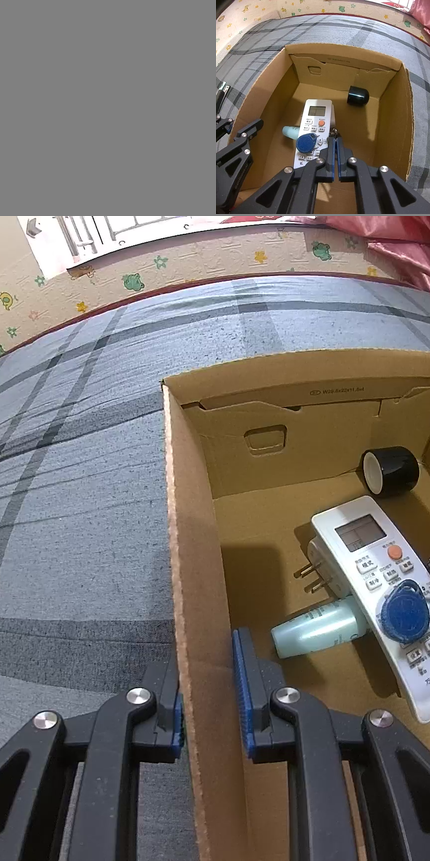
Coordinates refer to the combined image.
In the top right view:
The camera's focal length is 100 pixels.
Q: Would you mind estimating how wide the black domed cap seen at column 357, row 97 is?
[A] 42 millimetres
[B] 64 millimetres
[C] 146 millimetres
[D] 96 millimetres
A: A
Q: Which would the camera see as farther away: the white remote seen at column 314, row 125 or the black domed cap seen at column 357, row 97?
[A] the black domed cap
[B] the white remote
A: A
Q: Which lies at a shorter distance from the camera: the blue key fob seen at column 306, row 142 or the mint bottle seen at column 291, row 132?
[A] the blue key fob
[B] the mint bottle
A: A
